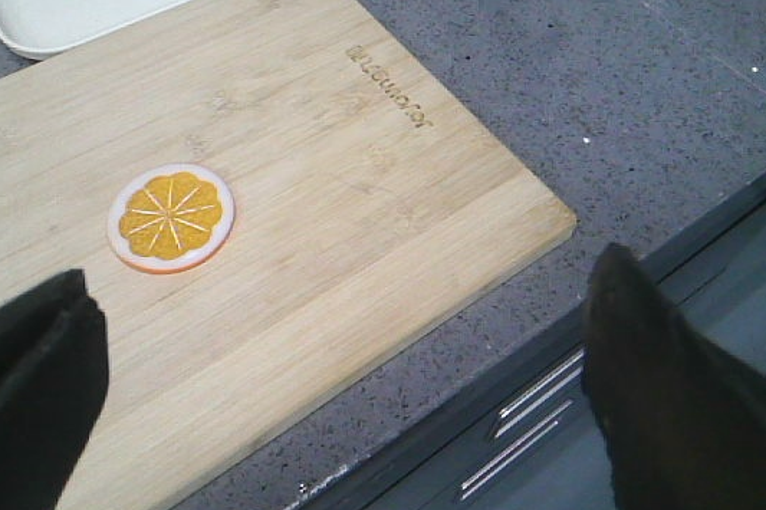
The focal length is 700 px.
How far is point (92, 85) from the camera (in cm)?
37.7
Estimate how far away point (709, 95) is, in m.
0.39
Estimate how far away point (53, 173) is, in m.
0.34
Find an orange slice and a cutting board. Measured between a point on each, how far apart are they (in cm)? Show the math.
Orange slice: pixel (171, 216), depth ≈ 32.6 cm
Cutting board: pixel (385, 211), depth ≈ 33.3 cm
Gap in the image plane ≈ 9.9 cm
Depth gap = 33.3 - 32.6 = 0.7 cm
Total distance = √(gap in the image plane² + depth gap²) = √(9.9² + 0.7²) = 9.9 cm
